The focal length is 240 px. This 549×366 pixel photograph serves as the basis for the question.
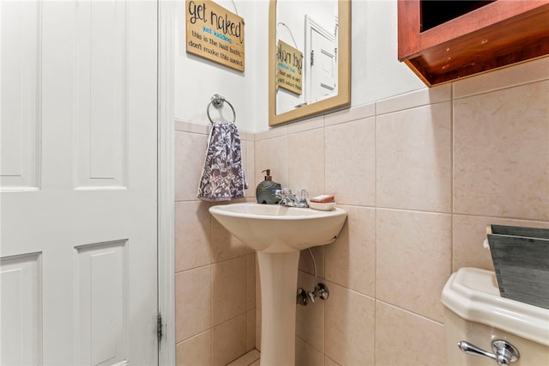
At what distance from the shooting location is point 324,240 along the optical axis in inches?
35.7

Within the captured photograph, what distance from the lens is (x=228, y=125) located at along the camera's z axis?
3.93 ft

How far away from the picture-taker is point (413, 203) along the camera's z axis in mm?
782

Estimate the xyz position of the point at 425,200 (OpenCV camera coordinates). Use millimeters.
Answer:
(469, 54, 755)

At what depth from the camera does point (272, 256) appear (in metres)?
0.97

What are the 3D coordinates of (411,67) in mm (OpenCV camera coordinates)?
(360, -303, 641)

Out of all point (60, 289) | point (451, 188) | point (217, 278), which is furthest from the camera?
point (217, 278)

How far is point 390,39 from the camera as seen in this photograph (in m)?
0.83

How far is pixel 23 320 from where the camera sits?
0.82 meters

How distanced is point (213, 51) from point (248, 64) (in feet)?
0.78

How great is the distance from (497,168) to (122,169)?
49.9 inches

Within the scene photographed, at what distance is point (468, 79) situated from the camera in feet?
2.24

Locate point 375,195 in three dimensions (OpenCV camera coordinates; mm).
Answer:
(362, 45, 874)

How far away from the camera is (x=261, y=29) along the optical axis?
4.55ft

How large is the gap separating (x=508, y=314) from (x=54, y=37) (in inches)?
58.4

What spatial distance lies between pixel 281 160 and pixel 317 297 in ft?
2.16

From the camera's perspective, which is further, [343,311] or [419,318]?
[343,311]

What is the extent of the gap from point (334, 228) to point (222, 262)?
66cm

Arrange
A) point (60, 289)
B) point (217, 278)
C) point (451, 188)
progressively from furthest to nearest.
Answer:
point (217, 278) > point (60, 289) > point (451, 188)

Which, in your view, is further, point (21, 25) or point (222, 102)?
point (222, 102)

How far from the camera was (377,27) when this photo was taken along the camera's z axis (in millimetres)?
864

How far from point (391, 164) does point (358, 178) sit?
0.42 ft

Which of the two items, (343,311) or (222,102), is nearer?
(343,311)
